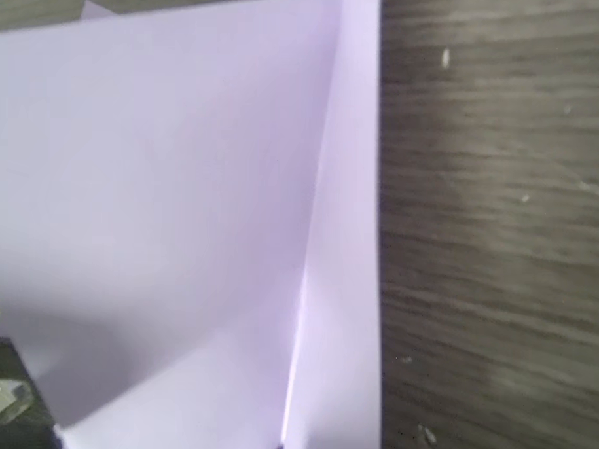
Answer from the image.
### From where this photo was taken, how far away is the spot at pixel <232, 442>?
about 111 millimeters

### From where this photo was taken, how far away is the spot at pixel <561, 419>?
about 72 millimeters

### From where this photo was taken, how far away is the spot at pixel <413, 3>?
about 82 millimeters

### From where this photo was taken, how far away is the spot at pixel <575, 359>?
about 70 millimeters

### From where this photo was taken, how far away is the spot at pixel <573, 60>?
about 67 millimeters

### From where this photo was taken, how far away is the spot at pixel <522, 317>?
about 75 millimeters

